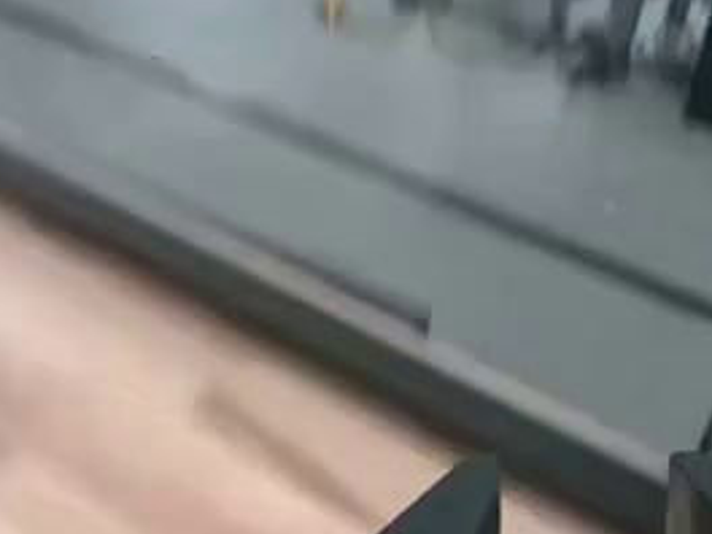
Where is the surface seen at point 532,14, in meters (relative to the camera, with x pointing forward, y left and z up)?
(3.169, -0.644, 0.907)

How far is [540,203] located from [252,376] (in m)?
1.83

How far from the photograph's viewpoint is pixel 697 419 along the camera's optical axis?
151.2 centimetres

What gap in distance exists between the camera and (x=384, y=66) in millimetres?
2712

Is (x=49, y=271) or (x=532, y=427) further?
(x=49, y=271)

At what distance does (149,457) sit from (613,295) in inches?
63.42

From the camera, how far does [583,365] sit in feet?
5.33

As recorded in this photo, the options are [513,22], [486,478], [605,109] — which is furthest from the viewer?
[513,22]

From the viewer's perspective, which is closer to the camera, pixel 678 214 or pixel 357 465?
pixel 357 465

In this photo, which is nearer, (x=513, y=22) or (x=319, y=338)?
(x=319, y=338)

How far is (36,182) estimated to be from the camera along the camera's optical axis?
0.46m

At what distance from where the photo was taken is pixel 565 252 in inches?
76.37

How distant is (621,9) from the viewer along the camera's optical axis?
2.74 m

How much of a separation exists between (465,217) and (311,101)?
675 mm

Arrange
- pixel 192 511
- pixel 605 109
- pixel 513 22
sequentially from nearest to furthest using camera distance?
pixel 192 511 → pixel 605 109 → pixel 513 22

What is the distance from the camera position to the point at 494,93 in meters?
2.61

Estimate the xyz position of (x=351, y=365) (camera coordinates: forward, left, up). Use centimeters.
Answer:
(35.7, 0.0, -4.0)

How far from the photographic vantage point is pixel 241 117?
239.5 centimetres

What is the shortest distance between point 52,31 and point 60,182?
2.50m

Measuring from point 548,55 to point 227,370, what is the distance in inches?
106.11

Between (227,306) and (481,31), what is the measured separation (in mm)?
2769

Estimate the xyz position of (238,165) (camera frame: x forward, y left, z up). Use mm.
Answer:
(2186, 267, 237)

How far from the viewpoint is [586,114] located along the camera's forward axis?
2.52 metres
